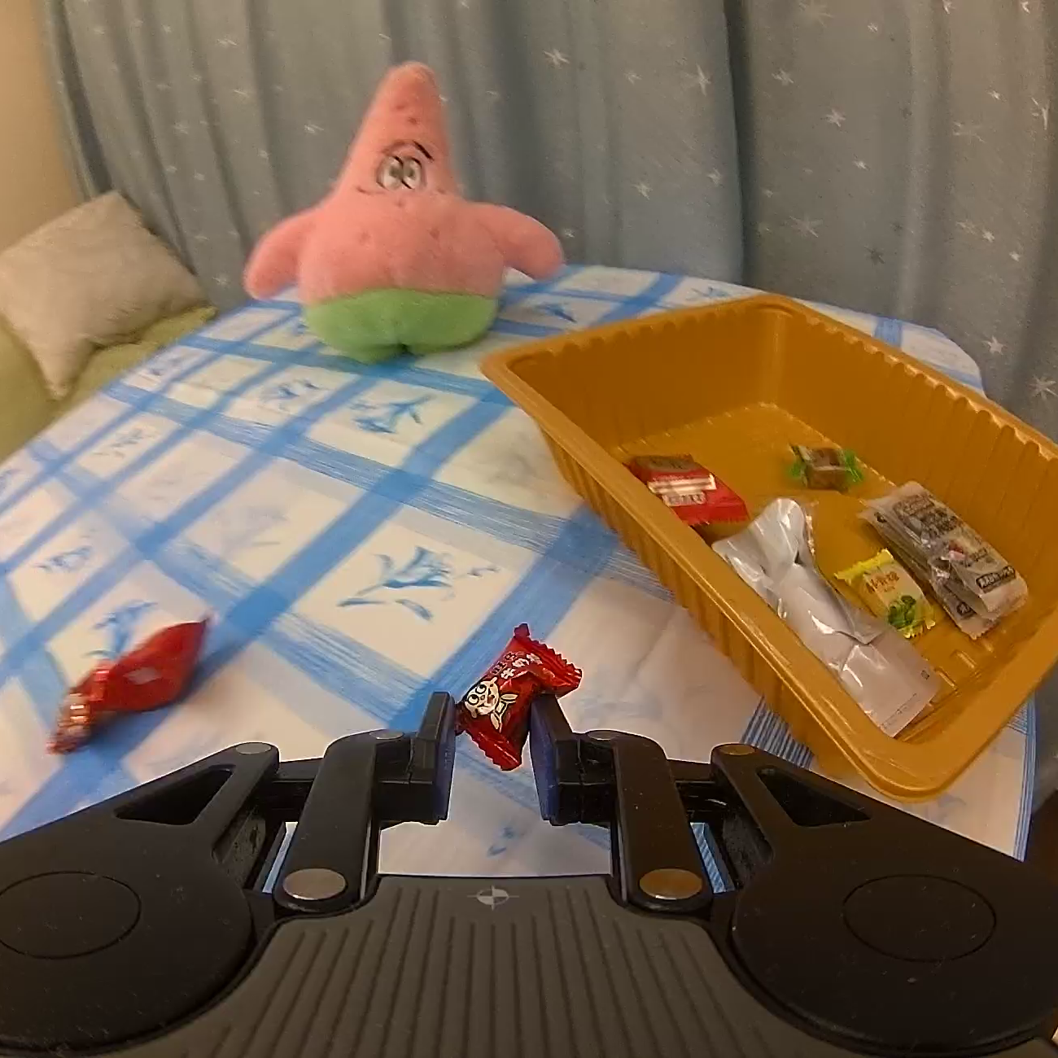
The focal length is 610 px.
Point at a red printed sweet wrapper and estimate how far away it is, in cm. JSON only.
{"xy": [516, 692], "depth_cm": 14.2}
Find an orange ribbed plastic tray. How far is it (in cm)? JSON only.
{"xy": [997, 439], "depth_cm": 21.3}
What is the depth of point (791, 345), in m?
0.326
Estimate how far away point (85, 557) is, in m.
0.338
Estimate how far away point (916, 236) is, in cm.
42.3
